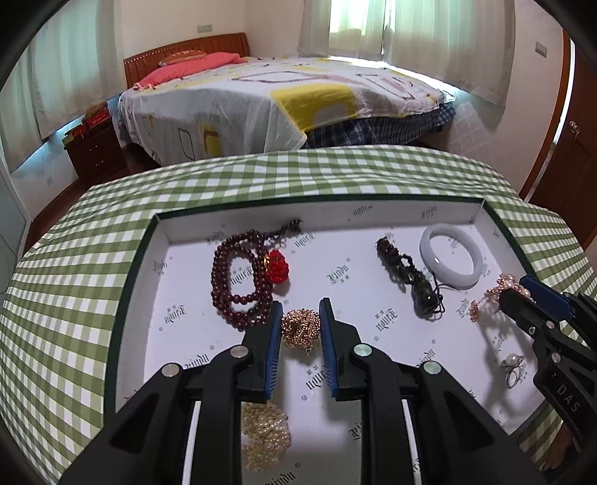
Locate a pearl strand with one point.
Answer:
(265,433)

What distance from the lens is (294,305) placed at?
15.2 centimetres

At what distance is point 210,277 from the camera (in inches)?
6.44

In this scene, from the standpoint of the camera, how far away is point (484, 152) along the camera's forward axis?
1068 millimetres

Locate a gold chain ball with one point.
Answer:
[300, 328]

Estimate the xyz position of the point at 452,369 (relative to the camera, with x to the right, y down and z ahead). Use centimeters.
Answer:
(10.4, 8.2, 11.7)

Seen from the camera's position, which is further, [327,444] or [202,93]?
[202,93]

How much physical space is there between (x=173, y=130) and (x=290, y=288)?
741 mm

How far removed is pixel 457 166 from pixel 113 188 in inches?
25.54

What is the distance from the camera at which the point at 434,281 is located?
0.533 ft

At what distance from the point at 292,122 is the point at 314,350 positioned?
332mm

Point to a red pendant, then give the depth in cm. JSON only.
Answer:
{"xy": [277, 266], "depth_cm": 14.9}

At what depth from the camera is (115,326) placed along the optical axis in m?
0.101

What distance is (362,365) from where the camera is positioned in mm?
71

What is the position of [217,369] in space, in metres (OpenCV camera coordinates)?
(-0.028, 0.040, 0.066)

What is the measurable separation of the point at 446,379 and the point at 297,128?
0.374 meters

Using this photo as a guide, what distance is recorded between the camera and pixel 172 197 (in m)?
0.234

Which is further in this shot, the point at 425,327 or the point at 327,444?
the point at 425,327

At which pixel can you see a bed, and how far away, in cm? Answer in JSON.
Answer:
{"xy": [280, 97], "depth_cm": 31.5}

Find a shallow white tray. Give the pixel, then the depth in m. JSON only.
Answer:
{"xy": [164, 261], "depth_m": 0.172}

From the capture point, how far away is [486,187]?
28.0 centimetres

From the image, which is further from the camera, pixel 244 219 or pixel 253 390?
pixel 244 219
